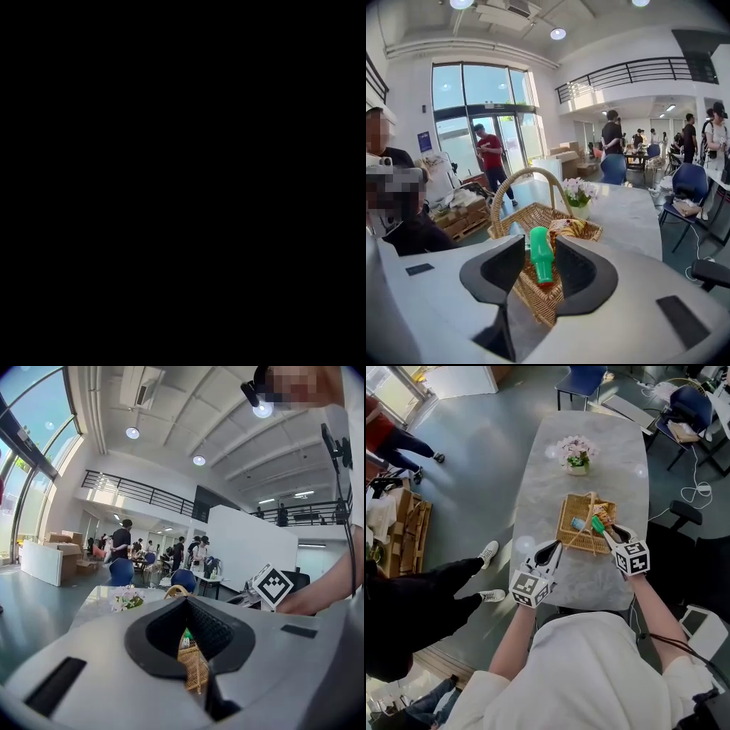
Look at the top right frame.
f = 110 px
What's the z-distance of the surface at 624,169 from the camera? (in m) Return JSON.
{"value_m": 1.436}
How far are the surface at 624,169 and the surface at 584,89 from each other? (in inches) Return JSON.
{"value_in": 156.2}
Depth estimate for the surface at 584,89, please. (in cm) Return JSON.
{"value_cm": 337.0}
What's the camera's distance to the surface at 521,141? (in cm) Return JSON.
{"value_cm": 357.6}
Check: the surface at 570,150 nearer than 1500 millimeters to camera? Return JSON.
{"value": false}
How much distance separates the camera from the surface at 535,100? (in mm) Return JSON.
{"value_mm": 3545}
